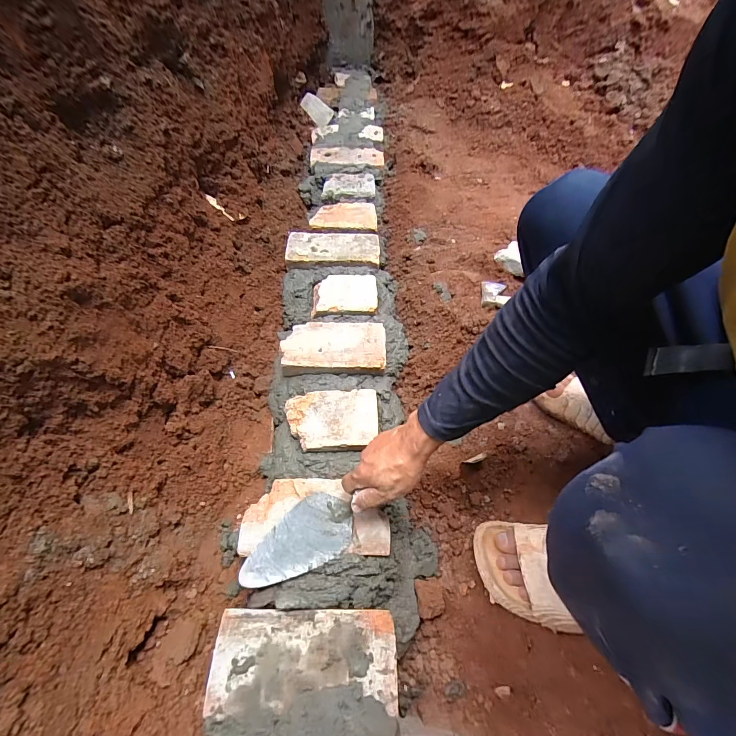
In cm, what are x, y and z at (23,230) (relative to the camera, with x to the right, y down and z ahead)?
(-39.5, -15.8, 41.4)

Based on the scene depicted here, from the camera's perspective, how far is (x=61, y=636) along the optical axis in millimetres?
373

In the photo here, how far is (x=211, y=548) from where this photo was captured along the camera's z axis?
21.09 inches

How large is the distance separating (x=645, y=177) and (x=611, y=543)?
24.9 centimetres

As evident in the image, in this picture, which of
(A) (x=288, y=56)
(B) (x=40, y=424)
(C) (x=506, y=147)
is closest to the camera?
(B) (x=40, y=424)

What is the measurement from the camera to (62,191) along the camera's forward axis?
0.460 m

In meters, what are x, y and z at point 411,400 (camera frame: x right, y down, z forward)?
(0.083, 0.063, 0.693)

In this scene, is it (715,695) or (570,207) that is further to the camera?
(570,207)

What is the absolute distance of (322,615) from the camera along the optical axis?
46.5 centimetres

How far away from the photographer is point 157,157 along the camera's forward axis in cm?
60.0

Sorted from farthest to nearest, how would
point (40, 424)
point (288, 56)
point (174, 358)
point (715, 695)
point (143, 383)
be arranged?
1. point (288, 56)
2. point (174, 358)
3. point (143, 383)
4. point (40, 424)
5. point (715, 695)

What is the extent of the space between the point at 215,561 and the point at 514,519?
0.458m

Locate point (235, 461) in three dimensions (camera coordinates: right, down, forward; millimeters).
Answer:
(-227, 160, 615)

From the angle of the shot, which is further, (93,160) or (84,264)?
(93,160)

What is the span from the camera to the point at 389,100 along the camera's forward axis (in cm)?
139.3

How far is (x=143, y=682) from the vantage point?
1.366ft

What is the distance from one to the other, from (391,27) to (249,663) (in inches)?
74.87

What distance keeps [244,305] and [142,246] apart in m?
0.215

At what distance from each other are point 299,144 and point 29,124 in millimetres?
857

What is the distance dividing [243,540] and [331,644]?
178 mm

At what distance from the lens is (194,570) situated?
0.503m

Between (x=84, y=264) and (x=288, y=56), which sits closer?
(x=84, y=264)

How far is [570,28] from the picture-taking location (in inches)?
52.94
